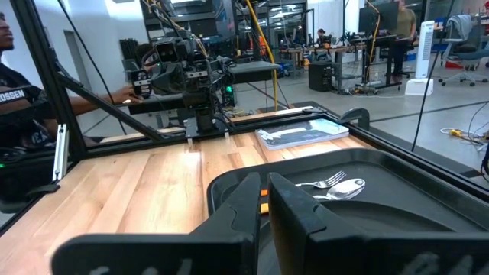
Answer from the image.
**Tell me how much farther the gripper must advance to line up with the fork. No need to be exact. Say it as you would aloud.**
Twenty-nine centimetres

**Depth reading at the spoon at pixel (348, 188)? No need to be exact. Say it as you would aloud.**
Forty-one centimetres

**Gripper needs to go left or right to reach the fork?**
Right

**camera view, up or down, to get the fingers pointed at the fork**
Down

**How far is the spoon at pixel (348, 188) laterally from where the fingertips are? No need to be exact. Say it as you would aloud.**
Right by seventeen centimetres

